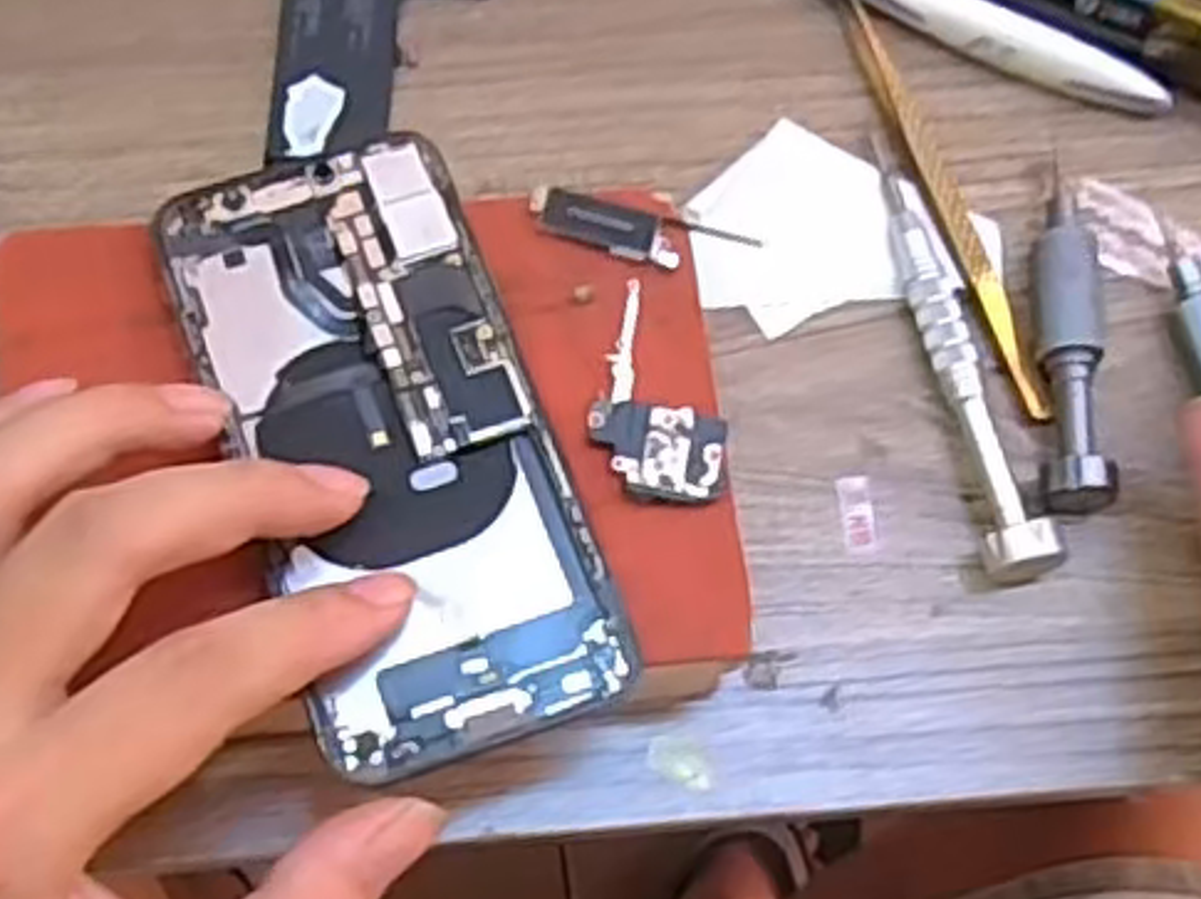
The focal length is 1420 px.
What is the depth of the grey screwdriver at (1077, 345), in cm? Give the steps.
Opposite edges: (1059, 175), (1080, 517)
Actual size parallel to the image plane ≈ 8.6 cm
Size in the image = √((1080 - 1059)² + (517 - 175)²) = 343 px
Distance = focal length × actual size / size in the image = 1420 × 8.6 / 343 = 35.6 cm
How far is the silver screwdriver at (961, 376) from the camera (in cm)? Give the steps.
Opposite edges: (907, 177), (1029, 580)
Actual size parallel to the image plane ≈ 10.5 cm
Size in the image = √((1029 - 907)² + (580 - 177)²) = 421 px
Distance = focal length × actual size / size in the image = 1420 × 10.5 / 421 = 35.4 cm
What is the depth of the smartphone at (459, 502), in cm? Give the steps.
Opposite edges: (291, 160), (489, 753)
Actual size parallel to the image plane ≈ 13.6 cm
Size in the image = √((489 - 291)² + (753 - 160)²) = 625 px
Distance = focal length × actual size / size in the image = 1420 × 13.6 / 625 = 30.9 cm
